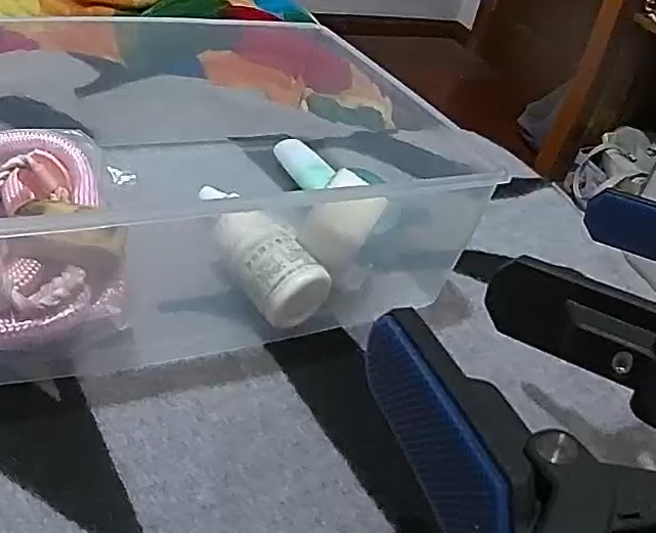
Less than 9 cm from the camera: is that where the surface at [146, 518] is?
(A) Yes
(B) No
B
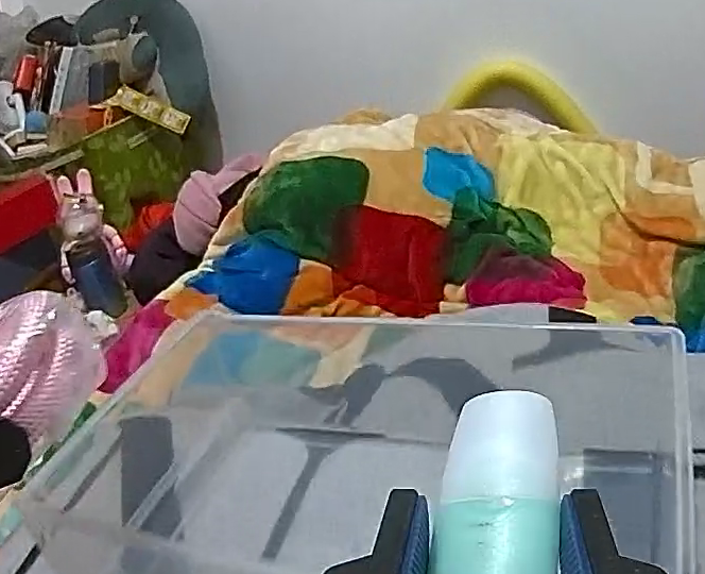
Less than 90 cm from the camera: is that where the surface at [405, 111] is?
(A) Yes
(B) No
B
